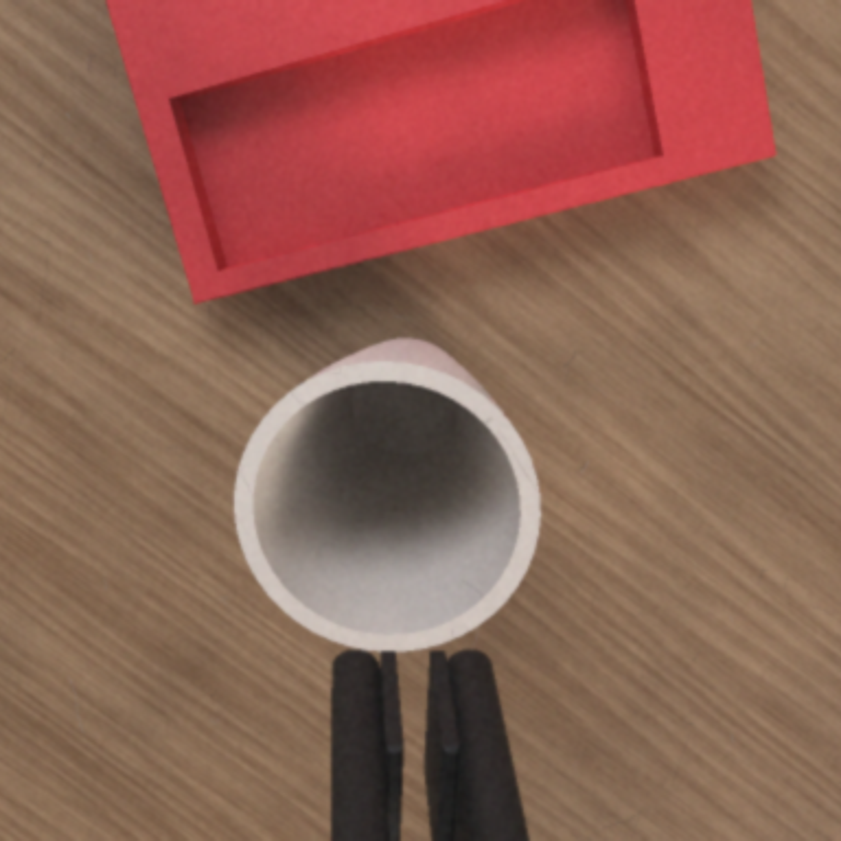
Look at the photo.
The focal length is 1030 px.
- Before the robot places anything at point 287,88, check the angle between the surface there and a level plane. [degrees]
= 0
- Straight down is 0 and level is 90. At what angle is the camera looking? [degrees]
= 14
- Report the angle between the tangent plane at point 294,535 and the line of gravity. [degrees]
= 6
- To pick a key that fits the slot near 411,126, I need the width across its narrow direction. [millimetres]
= 41
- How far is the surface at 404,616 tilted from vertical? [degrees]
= 5
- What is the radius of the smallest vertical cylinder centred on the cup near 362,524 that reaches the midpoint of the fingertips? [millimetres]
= 12
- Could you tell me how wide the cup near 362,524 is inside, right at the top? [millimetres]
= 47
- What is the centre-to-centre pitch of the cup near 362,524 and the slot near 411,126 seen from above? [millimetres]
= 67
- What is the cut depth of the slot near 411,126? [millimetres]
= 11
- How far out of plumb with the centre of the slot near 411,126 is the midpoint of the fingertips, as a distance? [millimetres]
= 77
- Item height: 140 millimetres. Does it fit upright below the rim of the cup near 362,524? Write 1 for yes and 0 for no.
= 0
